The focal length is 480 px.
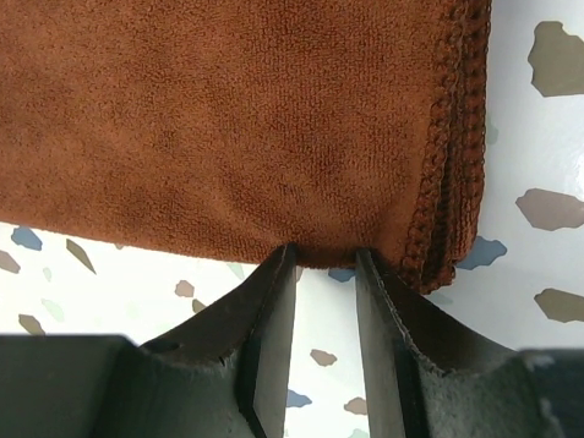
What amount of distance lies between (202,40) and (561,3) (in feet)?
0.30

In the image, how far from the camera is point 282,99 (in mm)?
131

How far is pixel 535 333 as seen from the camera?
14.1 centimetres

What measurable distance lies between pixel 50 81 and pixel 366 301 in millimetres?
124

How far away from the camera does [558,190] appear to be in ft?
0.40

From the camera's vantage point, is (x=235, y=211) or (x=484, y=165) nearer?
(x=484, y=165)

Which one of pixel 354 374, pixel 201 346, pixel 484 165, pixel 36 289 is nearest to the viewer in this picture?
pixel 201 346

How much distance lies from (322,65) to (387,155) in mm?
29

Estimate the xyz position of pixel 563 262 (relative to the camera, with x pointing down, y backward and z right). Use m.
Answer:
(0.012, -0.128, 0.076)

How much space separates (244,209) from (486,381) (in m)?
0.12

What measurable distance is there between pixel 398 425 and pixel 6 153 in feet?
0.56

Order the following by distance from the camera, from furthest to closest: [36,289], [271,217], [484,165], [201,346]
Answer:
[36,289] → [271,217] → [484,165] → [201,346]

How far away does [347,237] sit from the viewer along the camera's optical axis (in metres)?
0.14

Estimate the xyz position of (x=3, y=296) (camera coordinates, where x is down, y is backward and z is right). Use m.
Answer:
(0.039, -0.253, -0.144)

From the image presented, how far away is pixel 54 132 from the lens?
0.17 m

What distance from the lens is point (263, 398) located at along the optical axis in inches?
3.33

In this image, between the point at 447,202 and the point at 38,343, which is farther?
the point at 447,202

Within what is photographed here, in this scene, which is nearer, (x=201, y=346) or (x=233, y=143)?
(x=201, y=346)

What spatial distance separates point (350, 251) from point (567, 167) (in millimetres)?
63

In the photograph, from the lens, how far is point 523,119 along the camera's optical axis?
0.384 ft

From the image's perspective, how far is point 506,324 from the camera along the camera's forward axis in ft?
0.47

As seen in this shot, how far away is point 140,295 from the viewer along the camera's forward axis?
0.685 ft

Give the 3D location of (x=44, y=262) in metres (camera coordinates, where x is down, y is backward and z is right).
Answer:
(0.019, -0.226, -0.111)
